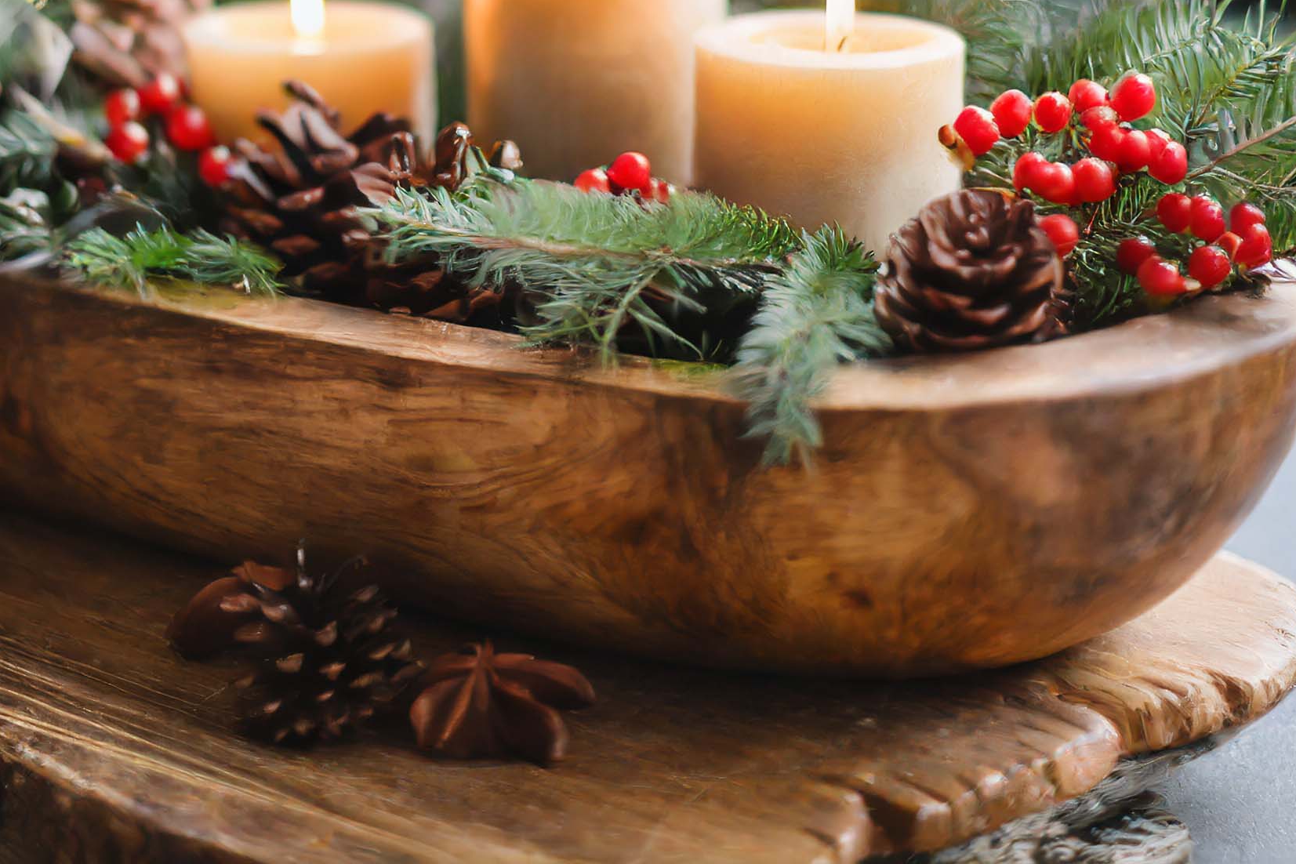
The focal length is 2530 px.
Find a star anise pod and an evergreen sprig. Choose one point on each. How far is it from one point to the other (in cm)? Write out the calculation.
Star anise pod: pixel (496, 706), depth ≈ 60.5 cm
Evergreen sprig: pixel (806, 339), depth ≈ 58.5 cm
Difference across the image ≈ 11.5 cm
Depth difference = 60.5 - 58.5 = 2.0 cm
Total distance = sqrt(difference across the image^2 + depth difference^2) = sqrt(11.5^2 + 2.0^2) = 11.7 cm
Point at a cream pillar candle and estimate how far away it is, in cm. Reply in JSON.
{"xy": [589, 19], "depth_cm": 74.0}
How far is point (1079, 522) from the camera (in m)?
0.582
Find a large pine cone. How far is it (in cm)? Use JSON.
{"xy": [335, 195], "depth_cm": 68.5}
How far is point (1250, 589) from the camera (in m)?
0.663
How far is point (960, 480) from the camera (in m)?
0.577
